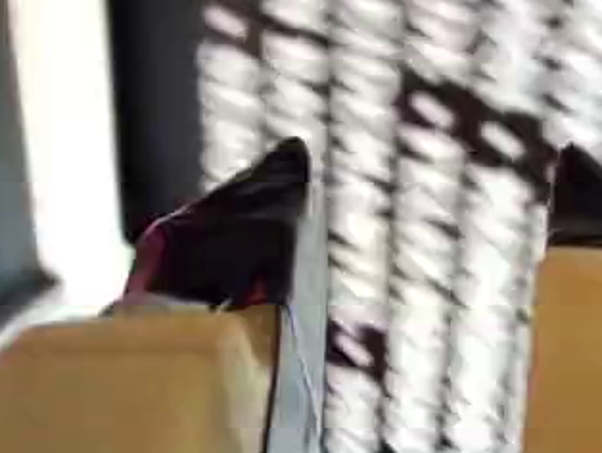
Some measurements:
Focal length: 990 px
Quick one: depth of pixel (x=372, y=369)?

68.3 centimetres

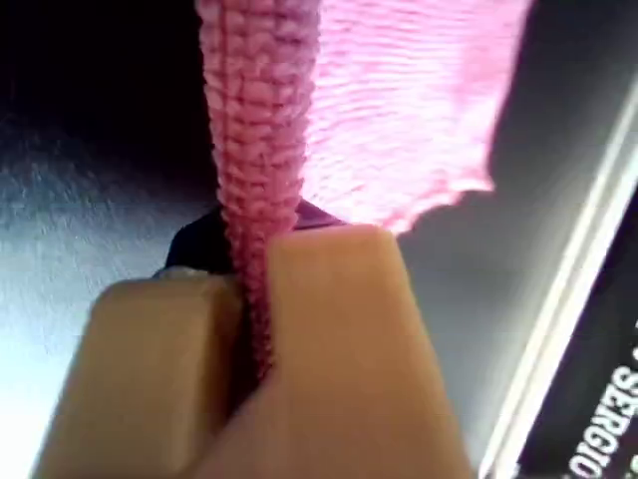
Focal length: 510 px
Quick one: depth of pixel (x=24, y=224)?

15.2 centimetres

